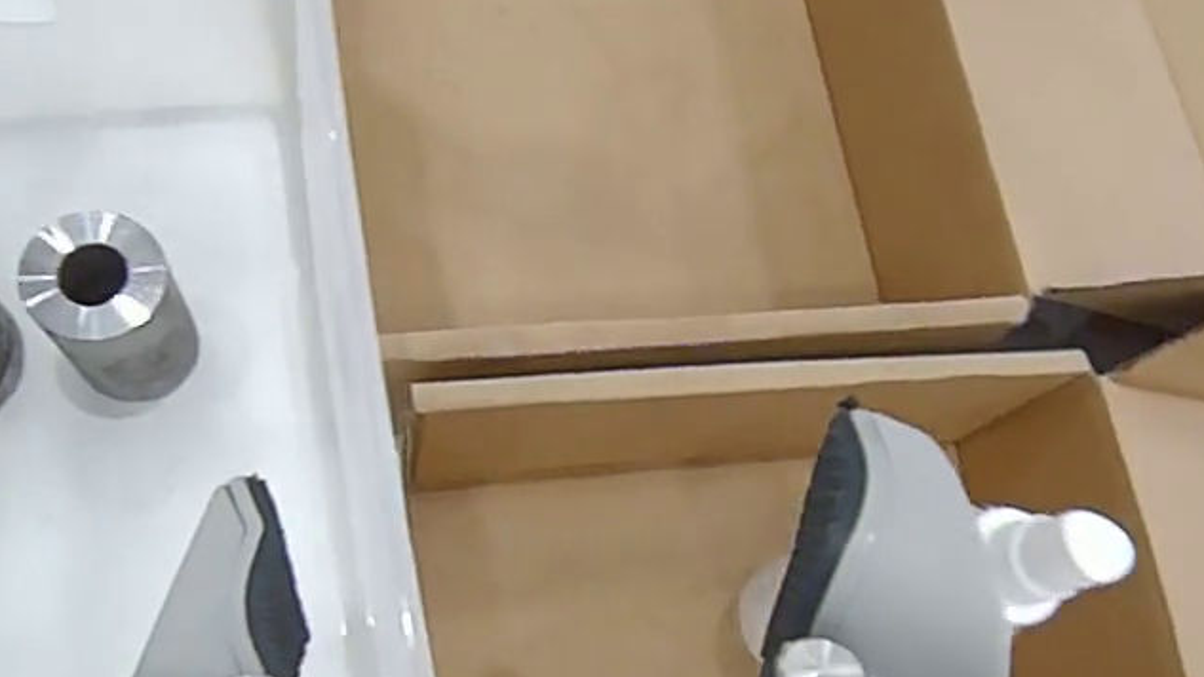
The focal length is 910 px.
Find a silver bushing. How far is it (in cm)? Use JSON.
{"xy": [109, 307], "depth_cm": 24.0}
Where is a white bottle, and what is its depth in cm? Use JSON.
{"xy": [1052, 554], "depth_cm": 17.8}
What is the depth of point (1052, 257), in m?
0.292
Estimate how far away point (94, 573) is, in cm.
27.1
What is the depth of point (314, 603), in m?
0.282
